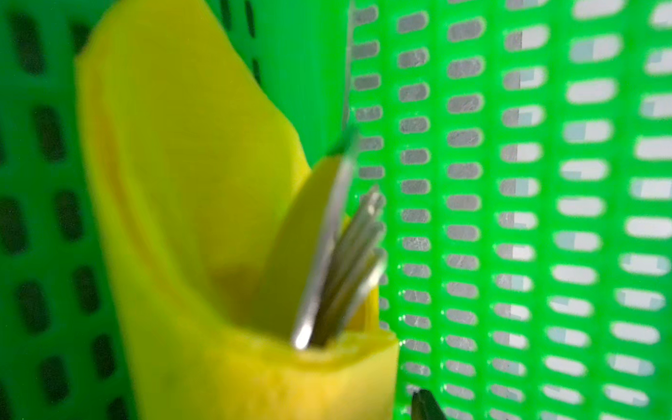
How much distance separates the camera from the spot at (557, 3)?
Options: 7.6cm | 2.4cm | 4.3cm
7.6cm
Tell me how far into the scene the spot at (636, 59) sits, measured from the camera.
Options: 3.2cm | 6.9cm | 32.5cm | 15.0cm
6.9cm
How far into the scene is the spot at (368, 105), counting from the camera?
Options: 11.1cm | 16.5cm | 7.5cm
11.1cm
what's the real distance the spot at (482, 74) to the spot at (329, 29)
Options: 2.4cm | 17.7cm | 4.7cm | 9.1cm
4.7cm
How far does the camera sit from the spot at (482, 74)?
Options: 1.6cm | 5.1cm | 9.1cm | 2.9cm
9.1cm
Determine whether the spot at (523, 0) or the spot at (60, 71) is closer to the camera.
Options: the spot at (523, 0) | the spot at (60, 71)
the spot at (60, 71)
